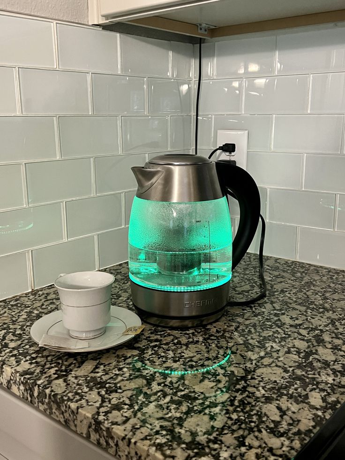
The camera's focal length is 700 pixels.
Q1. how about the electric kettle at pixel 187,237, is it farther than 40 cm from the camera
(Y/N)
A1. Y

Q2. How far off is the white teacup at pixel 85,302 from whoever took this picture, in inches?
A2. 35.2

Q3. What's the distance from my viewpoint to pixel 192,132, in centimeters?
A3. 136.9

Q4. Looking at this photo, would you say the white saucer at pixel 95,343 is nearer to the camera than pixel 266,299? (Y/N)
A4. Y

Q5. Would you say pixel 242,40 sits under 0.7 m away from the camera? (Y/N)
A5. N

